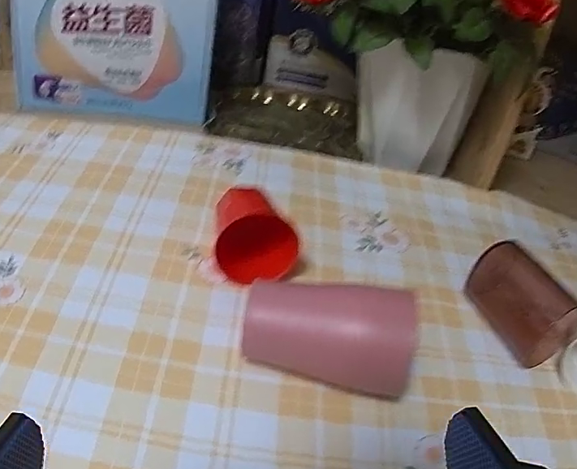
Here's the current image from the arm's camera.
[request] Is the camera closer to the pink cup @ (330, 340) than to the red cup @ (255, 238)?
[reply] yes
[request] Of the red-flower vase @ (415, 105) and point (54, 412), which lies nearer to the camera?
[reply] point (54, 412)
[request] Compare the depth of point (515, 106) and point (218, 304). Which is farther?
[reply] point (515, 106)
[request] depth from camera for point (148, 336)
Roughly is fine.
[reply] ~33 centimeters
[request] Camera distance of point (245, 225)? Roughly is fine.
[reply] ~39 centimeters
[request] Give me the range from the camera to point (511, 383). Roughly is fine.
[reply] ~36 centimeters
[request] Where along the depth axis is point (277, 243), counting from the camera? Roughly is fine.
[reply] ~39 centimeters
